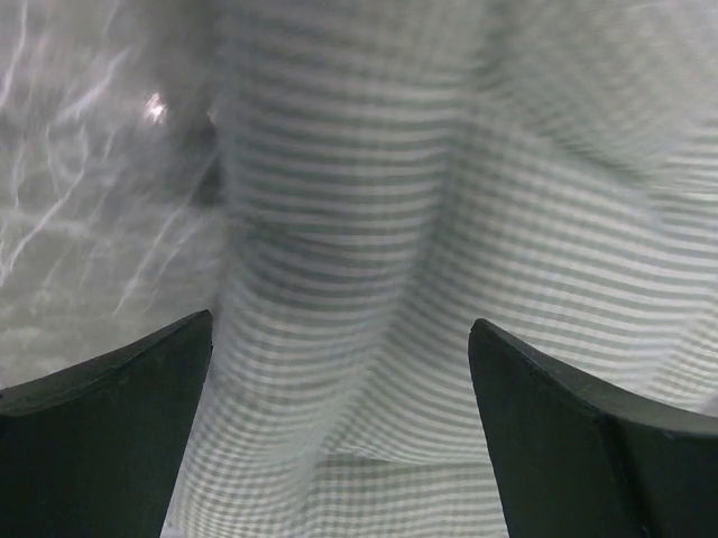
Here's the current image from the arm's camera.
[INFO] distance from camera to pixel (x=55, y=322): 213 mm
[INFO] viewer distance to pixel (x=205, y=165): 183 mm
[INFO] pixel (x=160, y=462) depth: 111 mm
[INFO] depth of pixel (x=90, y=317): 215 mm
